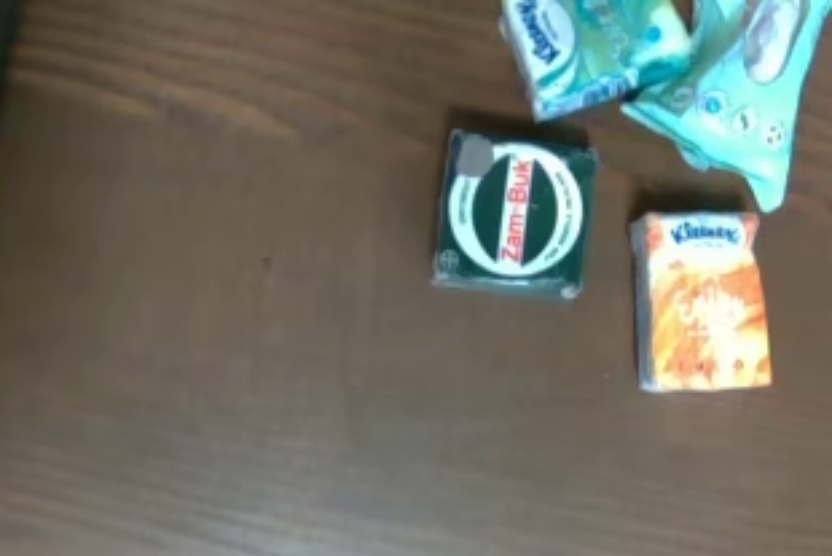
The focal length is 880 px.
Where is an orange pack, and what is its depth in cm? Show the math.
Pixel: (699, 278)
Edges: (695, 213), (705, 387)
Size in the image = √((705 − 695)² + (387 − 213)²) = 174 px
True size ≈ 7.2 cm
Depth = focal length × true size / size in the image = 880 × 7.2 / 174 = 36.4 cm
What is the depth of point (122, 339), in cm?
36.7
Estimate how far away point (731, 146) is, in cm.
36.6
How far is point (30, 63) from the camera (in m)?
0.370
